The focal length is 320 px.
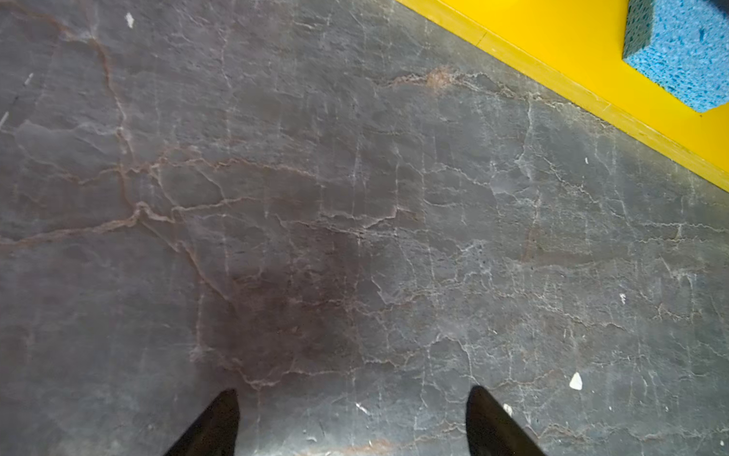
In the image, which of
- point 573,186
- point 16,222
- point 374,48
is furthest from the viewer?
point 573,186

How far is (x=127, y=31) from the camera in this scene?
0.12 metres

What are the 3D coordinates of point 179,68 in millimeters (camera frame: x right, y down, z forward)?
(-76, -62, 130)

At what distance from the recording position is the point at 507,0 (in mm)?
183

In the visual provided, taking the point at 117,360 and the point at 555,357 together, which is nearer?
the point at 117,360

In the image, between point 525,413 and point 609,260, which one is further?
point 609,260

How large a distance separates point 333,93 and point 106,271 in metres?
0.11

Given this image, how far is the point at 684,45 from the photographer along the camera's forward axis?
0.683 feet

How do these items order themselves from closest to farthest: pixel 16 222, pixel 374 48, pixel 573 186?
pixel 16 222, pixel 374 48, pixel 573 186

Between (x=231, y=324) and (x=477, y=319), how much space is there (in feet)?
0.38

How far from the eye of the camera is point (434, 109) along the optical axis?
0.17 m

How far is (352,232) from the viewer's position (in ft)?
0.48

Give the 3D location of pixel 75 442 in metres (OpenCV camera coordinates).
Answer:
(-0.096, 0.066, 0.106)

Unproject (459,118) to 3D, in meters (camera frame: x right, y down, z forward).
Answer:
(0.051, -0.055, 0.177)

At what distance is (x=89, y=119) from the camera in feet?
0.39

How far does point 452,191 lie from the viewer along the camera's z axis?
0.17 m

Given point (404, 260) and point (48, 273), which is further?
point (404, 260)

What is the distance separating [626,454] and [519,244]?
12.4 cm

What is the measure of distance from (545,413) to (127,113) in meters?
0.23

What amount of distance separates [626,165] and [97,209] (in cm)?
28.8

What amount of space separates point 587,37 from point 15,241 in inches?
11.57

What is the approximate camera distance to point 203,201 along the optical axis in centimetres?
12.8

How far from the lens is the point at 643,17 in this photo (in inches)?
8.17
